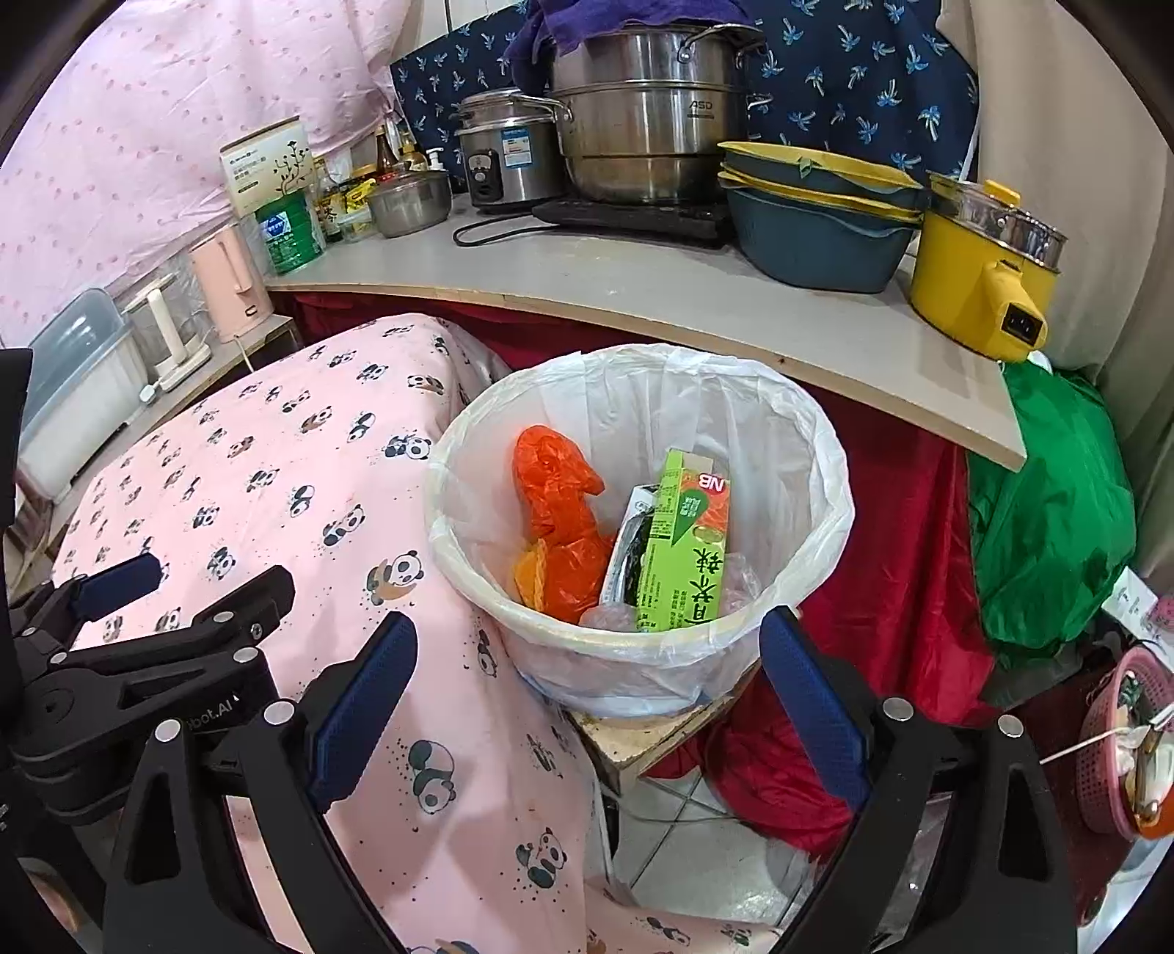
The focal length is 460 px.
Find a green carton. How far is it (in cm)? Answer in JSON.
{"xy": [683, 544], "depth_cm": 30.9}
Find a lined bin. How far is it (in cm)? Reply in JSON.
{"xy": [822, 470], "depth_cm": 23.8}
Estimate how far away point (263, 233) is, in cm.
69.8
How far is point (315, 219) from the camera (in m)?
0.80
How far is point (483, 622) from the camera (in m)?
0.24
